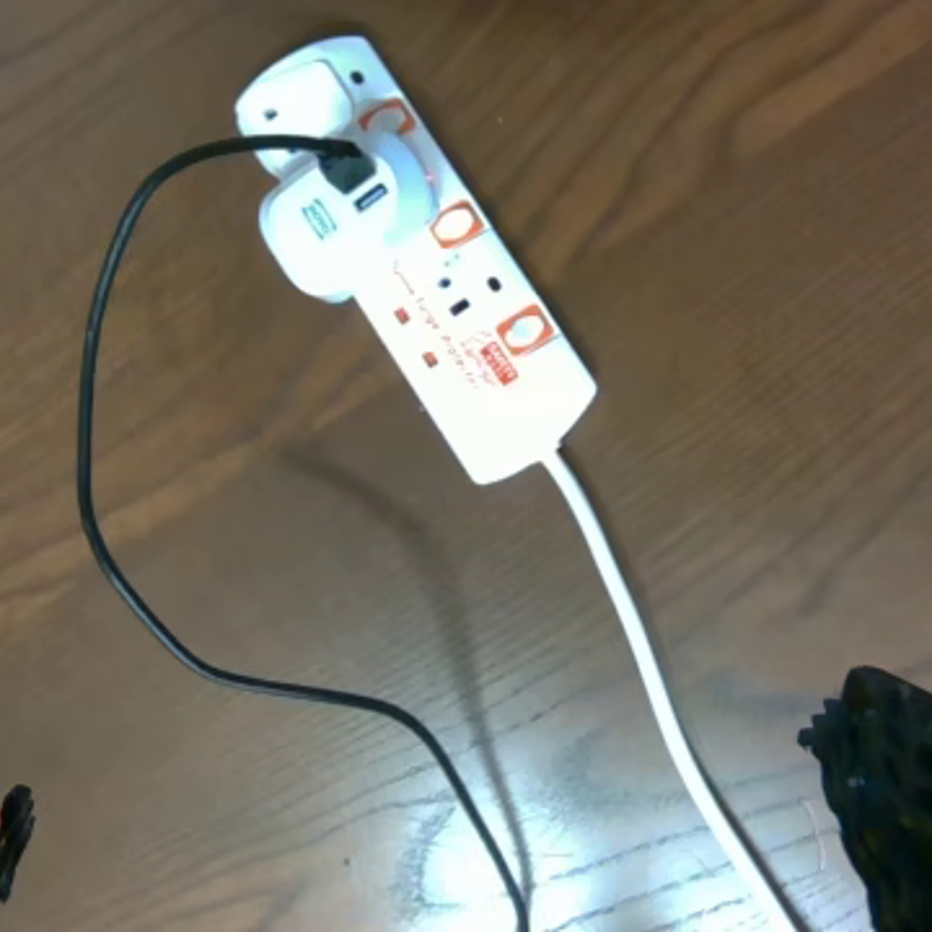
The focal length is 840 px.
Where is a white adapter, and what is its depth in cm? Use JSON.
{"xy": [379, 236], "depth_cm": 33.3}
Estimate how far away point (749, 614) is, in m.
0.359
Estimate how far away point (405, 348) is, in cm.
36.3
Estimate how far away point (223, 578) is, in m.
0.407
